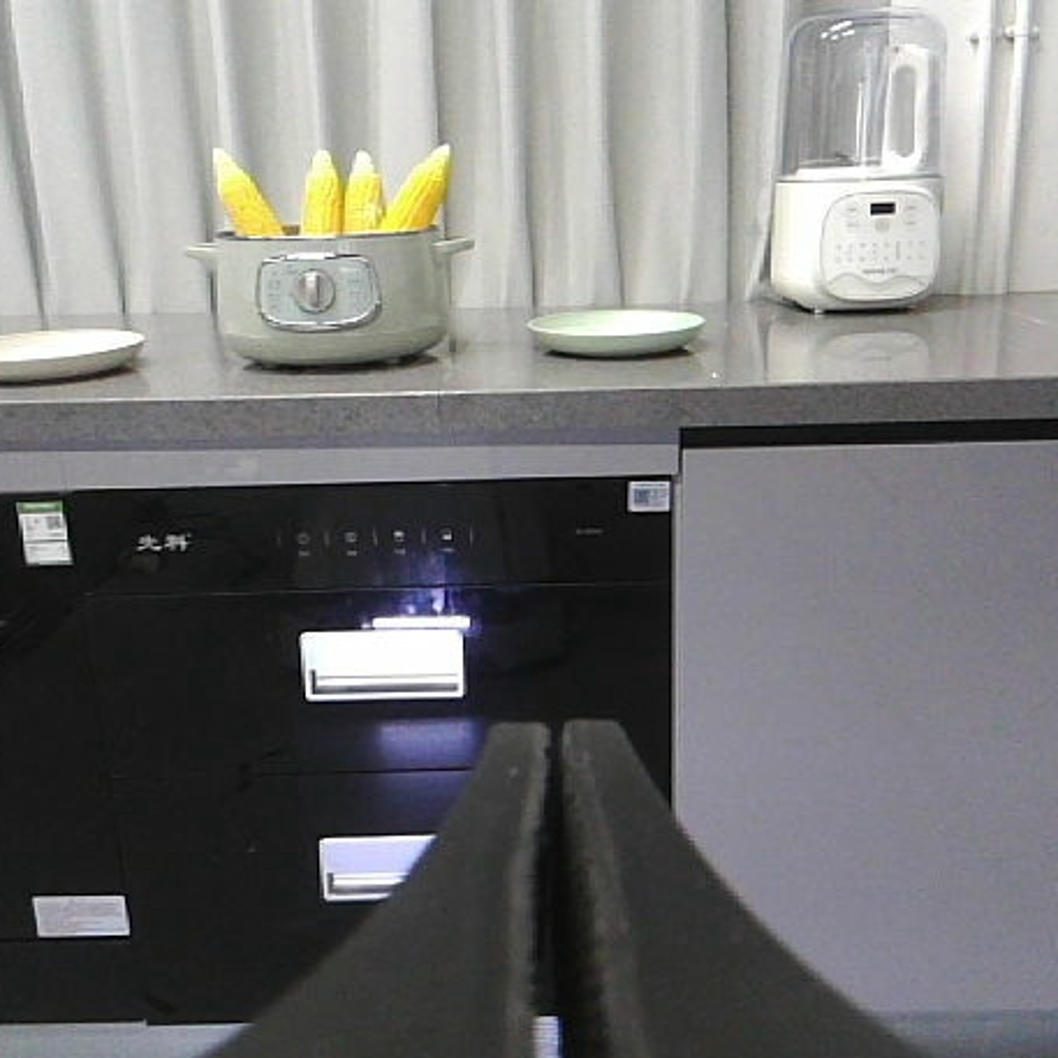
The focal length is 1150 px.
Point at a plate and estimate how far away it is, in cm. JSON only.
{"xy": [112, 348], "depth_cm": 123.4}
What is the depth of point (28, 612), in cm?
113.9
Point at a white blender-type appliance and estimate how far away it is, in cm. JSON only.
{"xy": [860, 190], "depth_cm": 141.9}
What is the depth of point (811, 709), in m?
1.184
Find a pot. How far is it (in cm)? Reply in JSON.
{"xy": [304, 299], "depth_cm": 120.1}
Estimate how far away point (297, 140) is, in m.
1.597
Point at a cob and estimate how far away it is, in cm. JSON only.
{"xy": [251, 214], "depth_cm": 138.9}
